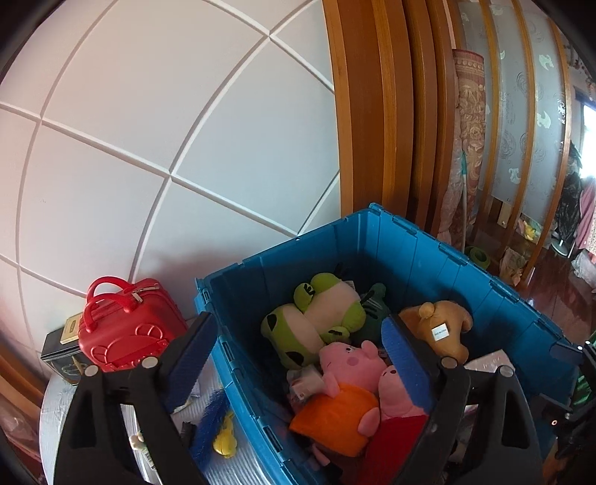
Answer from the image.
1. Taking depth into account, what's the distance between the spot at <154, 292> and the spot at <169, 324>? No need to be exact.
3 inches
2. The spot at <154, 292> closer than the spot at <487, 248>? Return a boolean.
true
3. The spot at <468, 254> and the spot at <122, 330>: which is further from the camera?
the spot at <468, 254>
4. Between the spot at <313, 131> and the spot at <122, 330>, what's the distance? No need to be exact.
27 inches
